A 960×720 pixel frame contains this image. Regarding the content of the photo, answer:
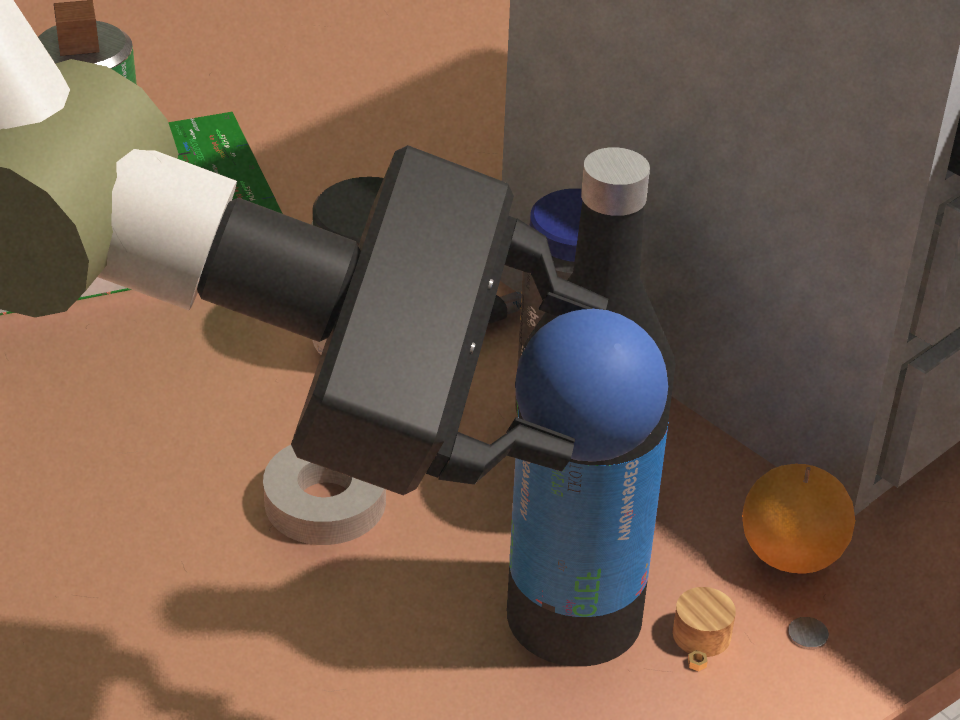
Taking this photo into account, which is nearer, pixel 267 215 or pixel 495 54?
pixel 267 215

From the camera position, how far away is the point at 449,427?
74.9cm

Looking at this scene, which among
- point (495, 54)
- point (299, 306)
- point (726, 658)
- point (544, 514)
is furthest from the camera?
point (495, 54)

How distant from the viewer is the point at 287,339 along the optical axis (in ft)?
3.944

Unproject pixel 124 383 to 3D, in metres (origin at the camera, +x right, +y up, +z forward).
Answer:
(-0.225, -0.015, 1.164)

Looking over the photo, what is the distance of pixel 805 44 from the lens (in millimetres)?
958

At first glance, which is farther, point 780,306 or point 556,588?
point 780,306

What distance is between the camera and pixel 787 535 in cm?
102.0

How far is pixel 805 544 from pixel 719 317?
0.157 meters

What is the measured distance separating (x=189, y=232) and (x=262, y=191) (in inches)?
21.69

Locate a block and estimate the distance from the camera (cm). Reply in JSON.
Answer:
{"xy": [76, 27], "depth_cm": 117.5}

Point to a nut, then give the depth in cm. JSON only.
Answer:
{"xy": [697, 656], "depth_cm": 100.2}

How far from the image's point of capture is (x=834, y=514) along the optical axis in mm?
1022

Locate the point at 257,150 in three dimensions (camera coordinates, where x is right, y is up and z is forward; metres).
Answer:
(-0.166, 0.156, 1.370)

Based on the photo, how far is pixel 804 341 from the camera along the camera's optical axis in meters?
1.056

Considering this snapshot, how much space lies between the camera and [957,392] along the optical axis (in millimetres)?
1077

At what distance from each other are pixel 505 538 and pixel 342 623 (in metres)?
0.114

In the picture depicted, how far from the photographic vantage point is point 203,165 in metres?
1.311

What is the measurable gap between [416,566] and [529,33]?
33.2cm
